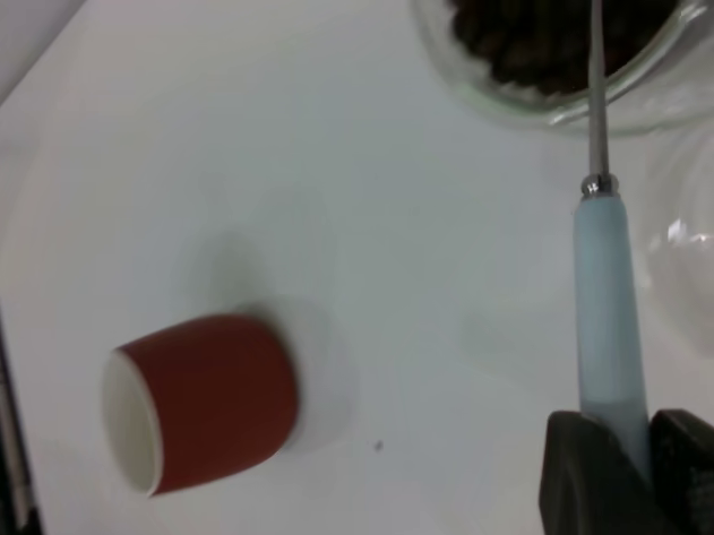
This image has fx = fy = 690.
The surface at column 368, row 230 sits 333 mm from the camera.
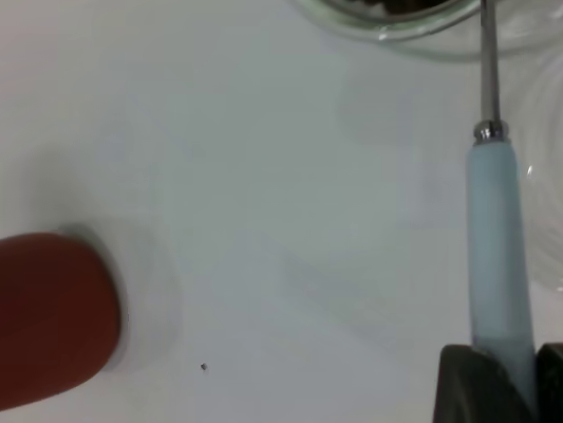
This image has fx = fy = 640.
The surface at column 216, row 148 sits 296 mm from the camera.
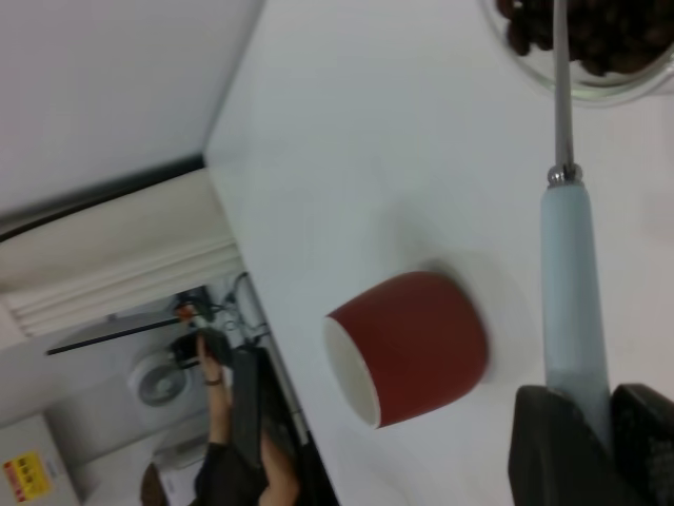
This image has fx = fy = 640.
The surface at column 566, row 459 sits 96 mm from the camera.
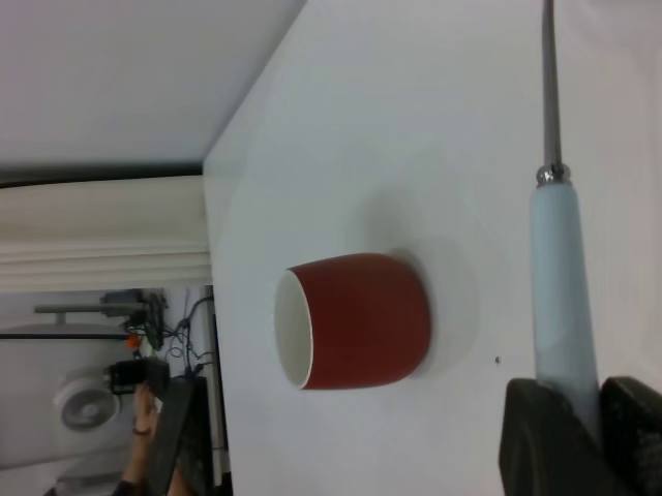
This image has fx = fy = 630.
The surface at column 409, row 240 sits 435 mm from the camera.
